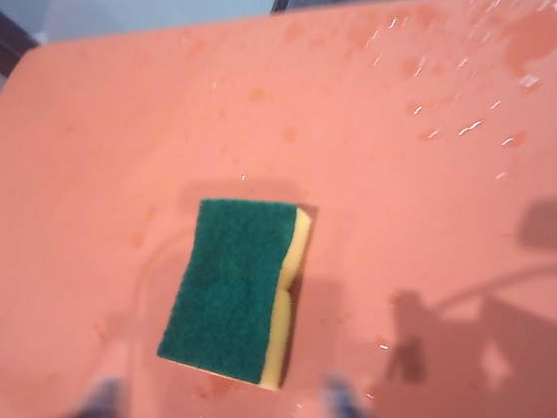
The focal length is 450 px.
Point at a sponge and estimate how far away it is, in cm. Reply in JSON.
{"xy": [229, 321], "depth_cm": 25.7}
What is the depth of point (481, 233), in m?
0.246
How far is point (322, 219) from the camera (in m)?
0.290
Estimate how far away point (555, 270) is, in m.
0.224
